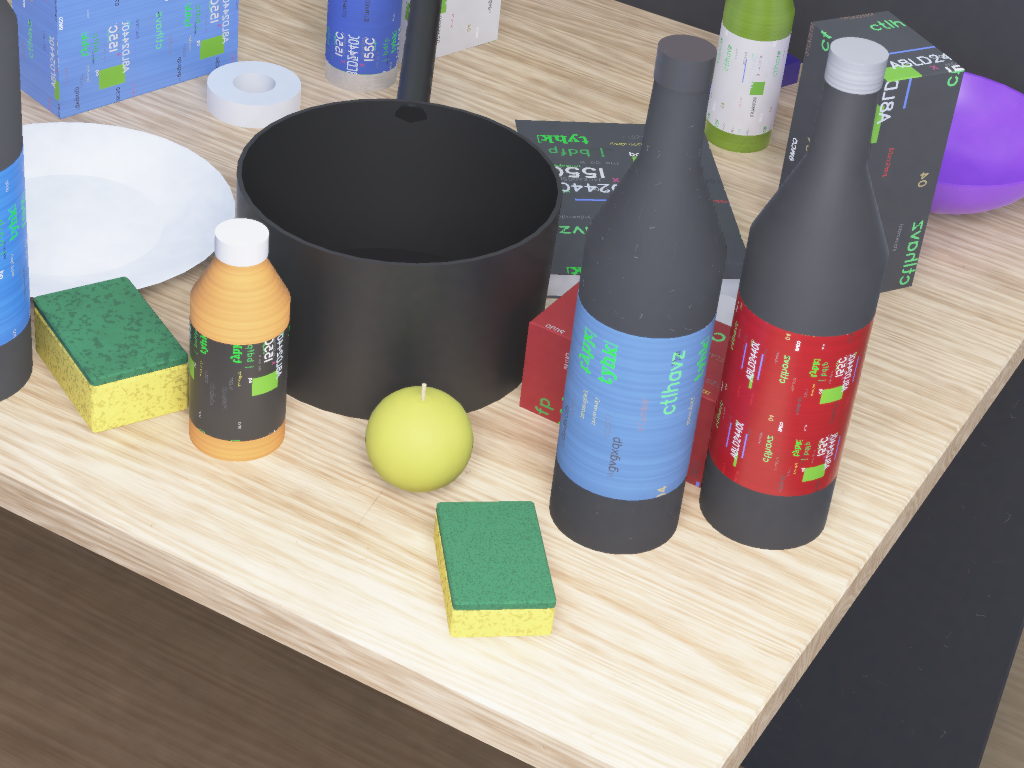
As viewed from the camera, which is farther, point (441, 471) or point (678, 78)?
point (441, 471)

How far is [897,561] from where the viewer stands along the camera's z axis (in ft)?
6.565

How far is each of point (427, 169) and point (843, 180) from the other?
1.243 feet

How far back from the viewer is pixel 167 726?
86.69 inches

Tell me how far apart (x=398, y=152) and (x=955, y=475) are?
2.445 feet

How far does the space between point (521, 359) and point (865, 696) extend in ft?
3.003

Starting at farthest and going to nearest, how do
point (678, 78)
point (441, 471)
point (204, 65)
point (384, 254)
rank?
point (204, 65)
point (384, 254)
point (441, 471)
point (678, 78)

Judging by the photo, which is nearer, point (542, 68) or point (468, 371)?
point (468, 371)

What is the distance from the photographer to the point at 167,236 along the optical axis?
142.2 centimetres

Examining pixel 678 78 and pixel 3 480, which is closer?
pixel 678 78

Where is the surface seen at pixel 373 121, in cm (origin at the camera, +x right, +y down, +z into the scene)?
(-9.0, -17.1, 138.3)

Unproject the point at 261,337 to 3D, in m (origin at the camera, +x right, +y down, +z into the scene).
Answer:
(-0.141, -0.026, 1.196)

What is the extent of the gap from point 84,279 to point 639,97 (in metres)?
0.502

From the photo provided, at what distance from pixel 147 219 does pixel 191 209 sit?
0.030m

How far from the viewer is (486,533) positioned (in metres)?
1.170

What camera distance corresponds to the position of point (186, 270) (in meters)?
1.368

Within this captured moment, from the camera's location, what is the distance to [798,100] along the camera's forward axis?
1.439 m

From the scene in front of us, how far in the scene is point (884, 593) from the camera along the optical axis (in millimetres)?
2027

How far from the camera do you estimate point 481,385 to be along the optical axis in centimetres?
129.6

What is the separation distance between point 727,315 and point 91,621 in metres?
1.149

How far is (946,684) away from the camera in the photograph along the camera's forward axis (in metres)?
2.042

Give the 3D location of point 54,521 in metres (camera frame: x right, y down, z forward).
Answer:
(-0.262, 0.079, 1.214)

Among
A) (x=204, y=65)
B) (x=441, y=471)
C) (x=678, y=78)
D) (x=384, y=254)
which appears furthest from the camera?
(x=204, y=65)
